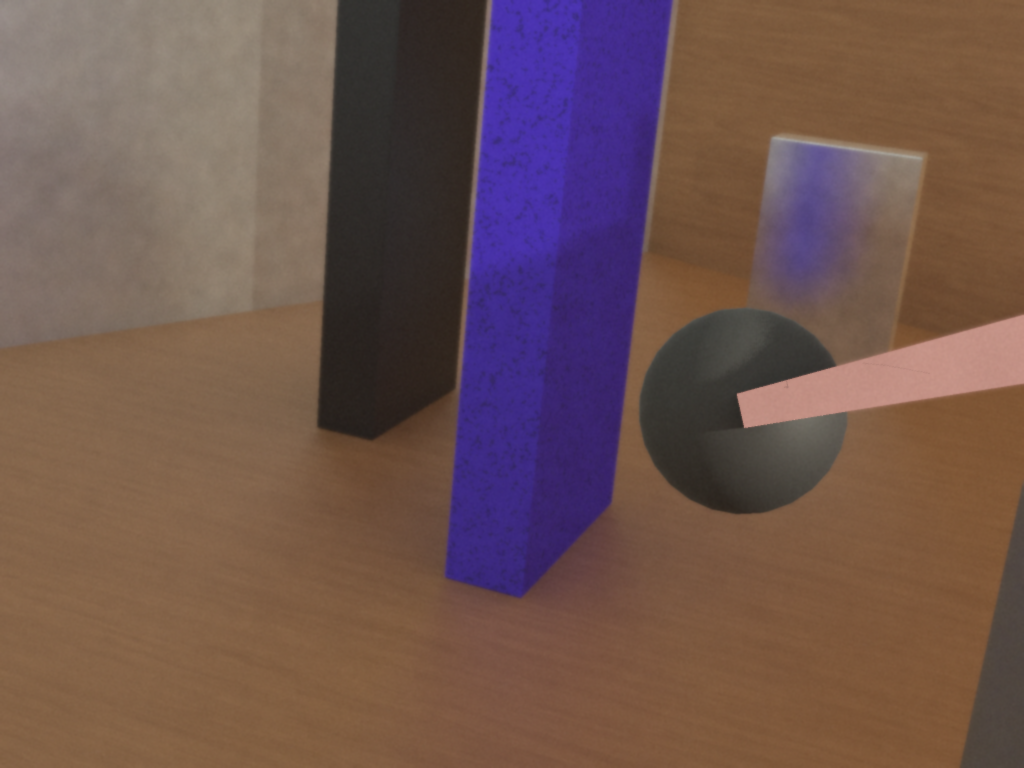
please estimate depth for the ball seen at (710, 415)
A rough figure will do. Looks like 0.3 m.
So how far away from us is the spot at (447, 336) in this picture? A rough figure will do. Looks like 3.2 m.
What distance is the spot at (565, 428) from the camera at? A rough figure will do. About 2.4 m.
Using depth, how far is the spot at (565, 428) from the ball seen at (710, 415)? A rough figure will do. That's roughly 2.1 m.
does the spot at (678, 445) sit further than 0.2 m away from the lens yes
